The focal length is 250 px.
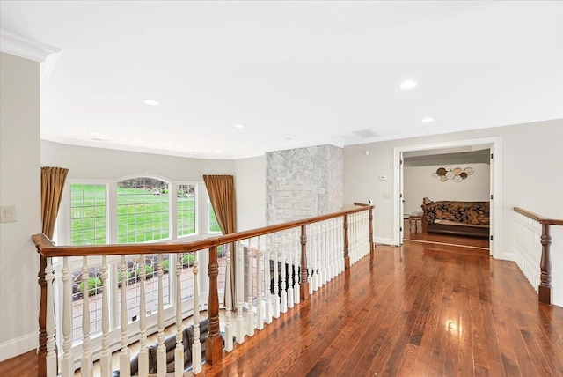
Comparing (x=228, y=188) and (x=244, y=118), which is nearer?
(x=244, y=118)

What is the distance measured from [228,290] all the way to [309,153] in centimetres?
405

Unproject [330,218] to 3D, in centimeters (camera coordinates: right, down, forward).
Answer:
(63, 39, 317)

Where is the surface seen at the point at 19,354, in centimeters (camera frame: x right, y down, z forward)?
(-179, 113, 169)

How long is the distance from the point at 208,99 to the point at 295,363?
2.80 metres

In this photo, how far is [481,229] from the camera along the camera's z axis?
5.76 m

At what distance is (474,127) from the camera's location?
4207mm

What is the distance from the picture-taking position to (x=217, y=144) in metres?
5.80

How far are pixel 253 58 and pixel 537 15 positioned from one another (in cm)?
193

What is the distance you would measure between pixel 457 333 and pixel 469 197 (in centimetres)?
705

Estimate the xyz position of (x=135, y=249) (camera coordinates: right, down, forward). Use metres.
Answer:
(-0.88, 0.37, 1.49)

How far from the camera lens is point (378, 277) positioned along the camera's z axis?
10.9ft

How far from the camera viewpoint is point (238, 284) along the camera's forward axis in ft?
6.50

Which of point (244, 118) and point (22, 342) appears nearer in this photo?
point (22, 342)

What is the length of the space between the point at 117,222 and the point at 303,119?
4.79 m

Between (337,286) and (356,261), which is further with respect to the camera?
(356,261)

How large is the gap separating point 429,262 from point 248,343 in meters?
3.31

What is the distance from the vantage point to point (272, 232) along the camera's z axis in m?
2.17

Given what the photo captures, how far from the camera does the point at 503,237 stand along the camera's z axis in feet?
13.1

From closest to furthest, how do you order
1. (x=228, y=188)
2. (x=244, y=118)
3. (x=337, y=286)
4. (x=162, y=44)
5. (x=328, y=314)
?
(x=162, y=44)
(x=328, y=314)
(x=337, y=286)
(x=244, y=118)
(x=228, y=188)

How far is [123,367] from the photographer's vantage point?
150 cm

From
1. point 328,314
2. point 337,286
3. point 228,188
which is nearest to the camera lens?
point 328,314

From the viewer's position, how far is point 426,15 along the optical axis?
1.57 meters
